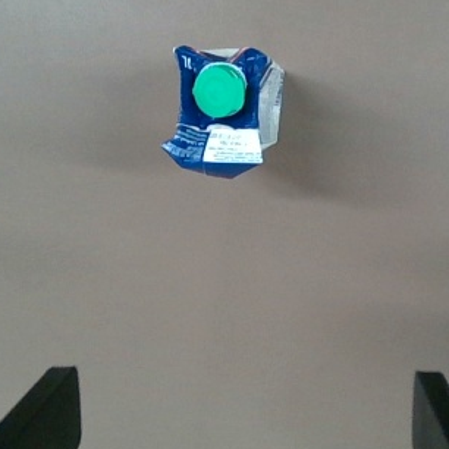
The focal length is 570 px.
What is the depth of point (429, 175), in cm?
54.8
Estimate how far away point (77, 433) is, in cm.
15.5
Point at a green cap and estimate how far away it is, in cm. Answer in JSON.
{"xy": [219, 91], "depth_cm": 34.3}
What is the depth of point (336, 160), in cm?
54.7
